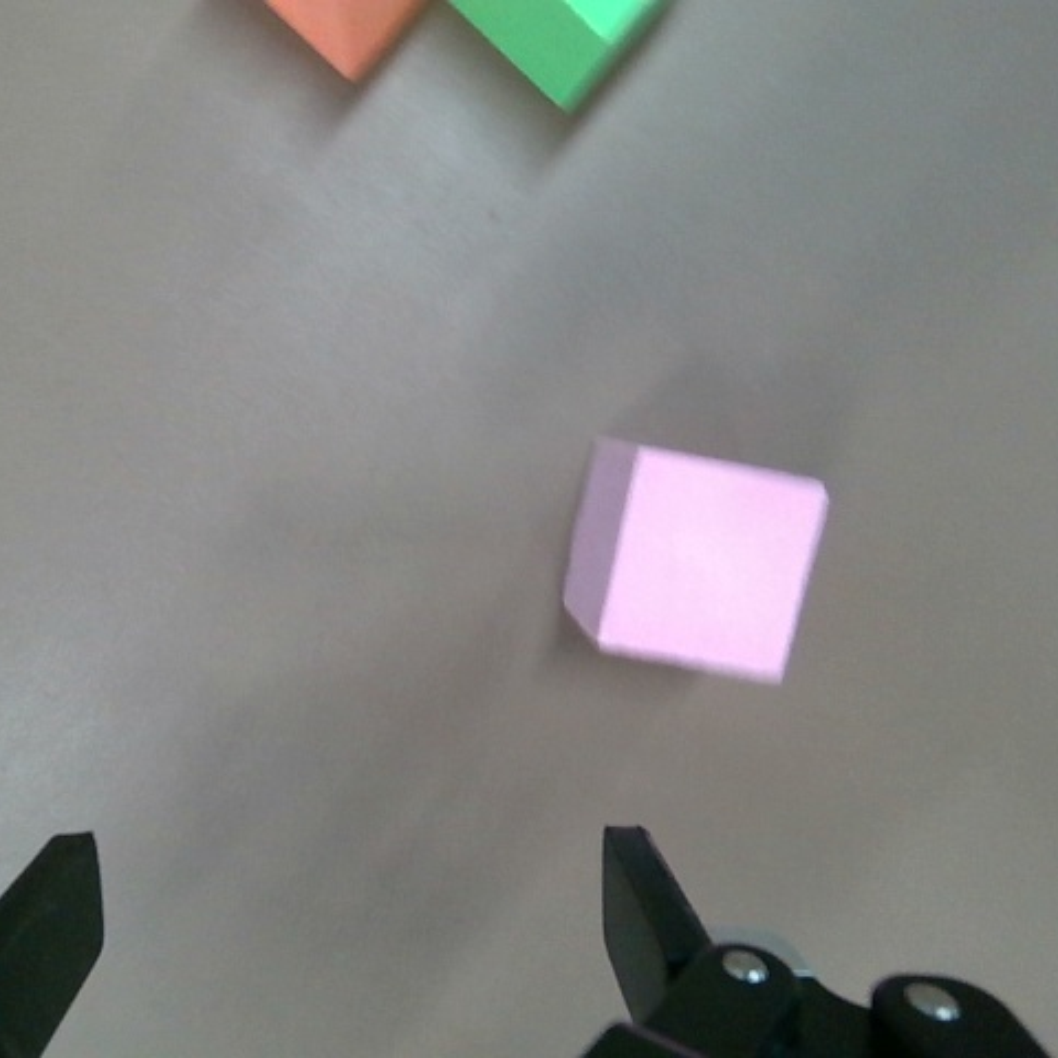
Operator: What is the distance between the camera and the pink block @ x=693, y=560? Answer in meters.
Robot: Its depth is about 0.259m.
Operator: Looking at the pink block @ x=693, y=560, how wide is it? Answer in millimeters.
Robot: Close to 78mm.
